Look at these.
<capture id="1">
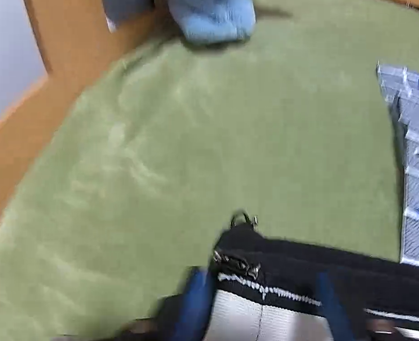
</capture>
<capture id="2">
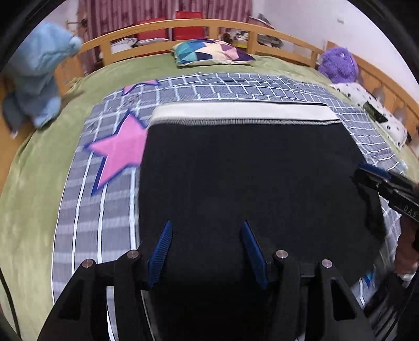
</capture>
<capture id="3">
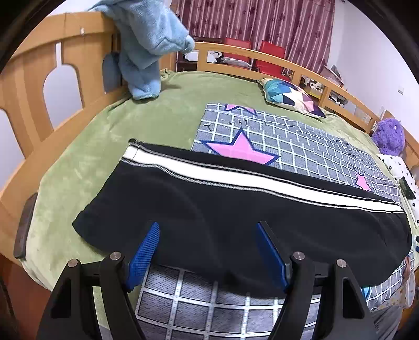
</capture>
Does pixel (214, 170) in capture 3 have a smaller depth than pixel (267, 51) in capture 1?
Yes
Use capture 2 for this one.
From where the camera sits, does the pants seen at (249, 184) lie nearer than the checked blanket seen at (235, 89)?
Yes
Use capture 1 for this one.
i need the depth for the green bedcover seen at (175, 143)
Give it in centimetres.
24.7
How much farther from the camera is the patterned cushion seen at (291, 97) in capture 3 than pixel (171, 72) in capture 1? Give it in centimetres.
32.4
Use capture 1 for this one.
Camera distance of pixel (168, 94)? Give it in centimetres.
30.3
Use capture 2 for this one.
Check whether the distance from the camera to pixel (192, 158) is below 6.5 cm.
No
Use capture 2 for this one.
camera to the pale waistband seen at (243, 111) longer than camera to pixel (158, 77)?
No
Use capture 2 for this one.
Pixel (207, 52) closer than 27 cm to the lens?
No
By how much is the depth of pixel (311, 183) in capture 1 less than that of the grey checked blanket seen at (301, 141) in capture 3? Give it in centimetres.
22.4
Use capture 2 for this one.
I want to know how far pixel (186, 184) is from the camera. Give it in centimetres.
14.1
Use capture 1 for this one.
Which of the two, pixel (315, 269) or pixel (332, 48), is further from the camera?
pixel (332, 48)
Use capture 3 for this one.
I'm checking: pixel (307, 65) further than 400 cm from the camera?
No
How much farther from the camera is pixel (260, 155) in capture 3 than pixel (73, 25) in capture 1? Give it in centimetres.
7.7
